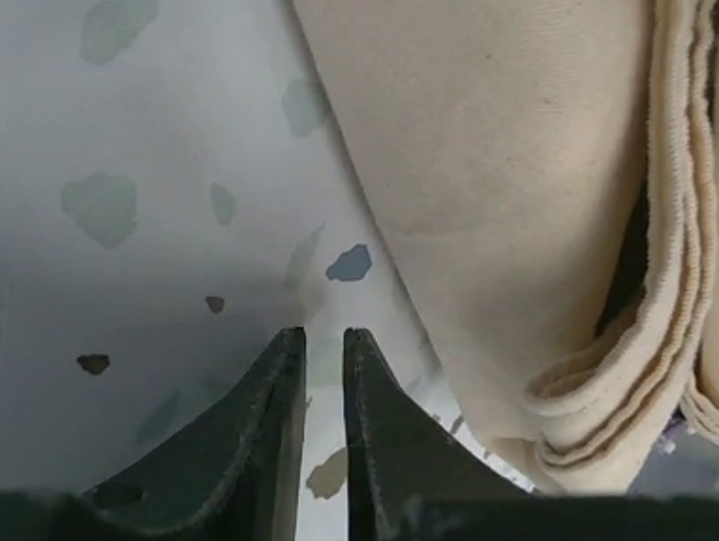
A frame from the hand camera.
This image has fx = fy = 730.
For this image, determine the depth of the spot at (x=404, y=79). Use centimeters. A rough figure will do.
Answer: Estimated at 11 cm.
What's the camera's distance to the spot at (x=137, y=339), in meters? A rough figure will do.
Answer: 0.13 m, roughly.
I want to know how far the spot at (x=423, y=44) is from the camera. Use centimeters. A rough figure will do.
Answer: Its depth is about 10 cm.
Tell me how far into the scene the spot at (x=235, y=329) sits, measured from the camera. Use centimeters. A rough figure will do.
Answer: 14 cm or so.
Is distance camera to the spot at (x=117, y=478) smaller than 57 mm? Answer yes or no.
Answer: No
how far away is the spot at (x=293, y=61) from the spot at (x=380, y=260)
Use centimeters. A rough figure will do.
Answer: Just about 6 cm.
